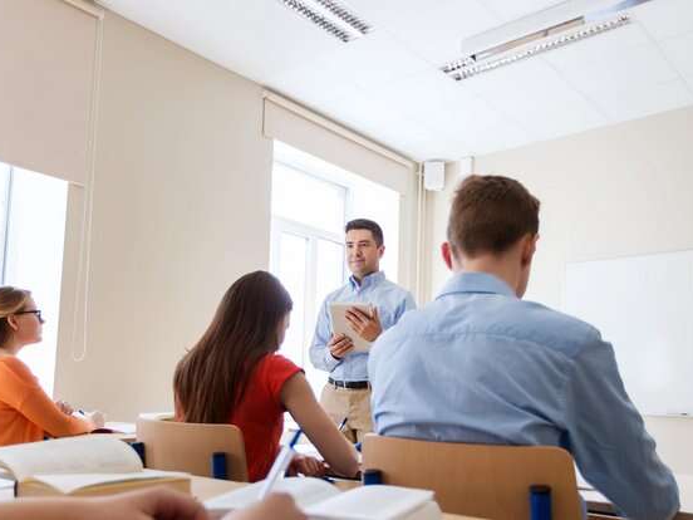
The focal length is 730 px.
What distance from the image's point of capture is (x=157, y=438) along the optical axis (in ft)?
5.91

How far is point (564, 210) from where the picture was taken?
571 centimetres

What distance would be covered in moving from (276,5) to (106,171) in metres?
1.26

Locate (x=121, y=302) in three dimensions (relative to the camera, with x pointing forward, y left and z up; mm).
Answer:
(3946, 1221, -228)

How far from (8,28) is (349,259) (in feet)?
6.56

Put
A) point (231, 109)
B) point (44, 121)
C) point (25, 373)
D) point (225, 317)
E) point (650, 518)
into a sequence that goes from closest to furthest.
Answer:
point (650, 518) → point (225, 317) → point (25, 373) → point (44, 121) → point (231, 109)

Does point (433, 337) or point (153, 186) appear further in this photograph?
point (153, 186)

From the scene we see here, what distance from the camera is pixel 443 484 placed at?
1250 millimetres

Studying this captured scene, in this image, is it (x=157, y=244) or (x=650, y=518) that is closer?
(x=650, y=518)

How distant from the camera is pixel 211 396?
1939 millimetres

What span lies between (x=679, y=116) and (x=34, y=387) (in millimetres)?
4516

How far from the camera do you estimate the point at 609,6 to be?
12.5 feet

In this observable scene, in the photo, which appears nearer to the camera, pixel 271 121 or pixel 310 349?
pixel 310 349

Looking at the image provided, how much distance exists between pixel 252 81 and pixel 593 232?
8.97 feet

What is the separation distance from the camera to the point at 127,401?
396 cm

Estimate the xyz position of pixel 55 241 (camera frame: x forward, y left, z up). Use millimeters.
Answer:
(3692, 1476, 92)

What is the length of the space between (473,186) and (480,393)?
1.67ft

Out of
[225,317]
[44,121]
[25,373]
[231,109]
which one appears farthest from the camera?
[231,109]

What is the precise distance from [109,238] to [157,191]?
43cm

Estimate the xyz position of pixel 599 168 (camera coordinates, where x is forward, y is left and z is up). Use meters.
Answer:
(5.54, -1.89, 0.68)

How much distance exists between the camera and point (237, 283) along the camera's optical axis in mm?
2101

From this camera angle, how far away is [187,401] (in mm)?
1995

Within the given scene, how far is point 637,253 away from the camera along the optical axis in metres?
5.25
